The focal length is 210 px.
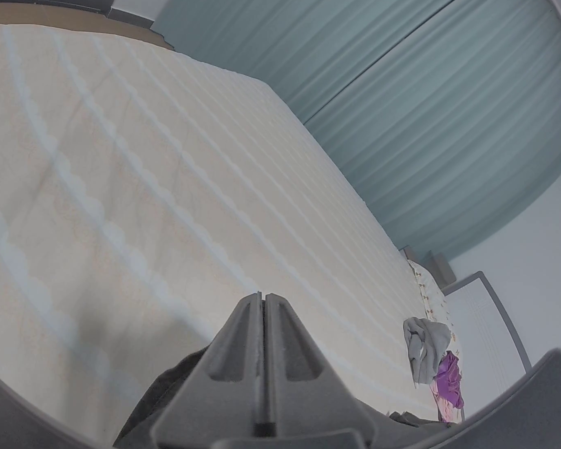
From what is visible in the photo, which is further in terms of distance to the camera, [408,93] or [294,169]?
[408,93]

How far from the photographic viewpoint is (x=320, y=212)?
1.783 feet

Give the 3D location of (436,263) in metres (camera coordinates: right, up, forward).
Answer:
(1.312, -0.368, 1.583)

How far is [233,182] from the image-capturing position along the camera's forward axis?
1.052 ft

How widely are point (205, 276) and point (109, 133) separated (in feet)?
0.632

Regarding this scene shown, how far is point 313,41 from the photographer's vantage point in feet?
3.475

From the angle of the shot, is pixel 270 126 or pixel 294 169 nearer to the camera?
pixel 294 169

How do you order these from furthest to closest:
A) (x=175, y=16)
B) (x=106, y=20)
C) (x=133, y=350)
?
(x=175, y=16) → (x=106, y=20) → (x=133, y=350)

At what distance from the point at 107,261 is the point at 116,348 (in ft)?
0.219

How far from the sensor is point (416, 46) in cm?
92.4

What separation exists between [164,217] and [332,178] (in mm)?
784

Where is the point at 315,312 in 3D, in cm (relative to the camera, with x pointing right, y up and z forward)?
(5.4, -13.5, 31.8)

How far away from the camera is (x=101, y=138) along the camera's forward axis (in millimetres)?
169

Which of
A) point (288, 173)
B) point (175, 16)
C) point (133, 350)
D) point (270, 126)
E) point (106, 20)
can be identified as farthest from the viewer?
point (175, 16)

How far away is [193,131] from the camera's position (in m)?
0.302

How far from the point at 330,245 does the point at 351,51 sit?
1.313 m

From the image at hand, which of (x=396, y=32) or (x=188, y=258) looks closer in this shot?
(x=188, y=258)

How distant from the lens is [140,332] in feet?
0.443

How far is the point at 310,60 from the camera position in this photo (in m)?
1.128

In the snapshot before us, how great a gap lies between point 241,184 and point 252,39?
144.4 centimetres

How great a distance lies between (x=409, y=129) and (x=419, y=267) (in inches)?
37.27

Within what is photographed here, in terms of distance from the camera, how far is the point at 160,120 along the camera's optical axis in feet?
0.831

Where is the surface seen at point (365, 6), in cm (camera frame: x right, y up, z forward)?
(58.2, 133.9, 85.9)
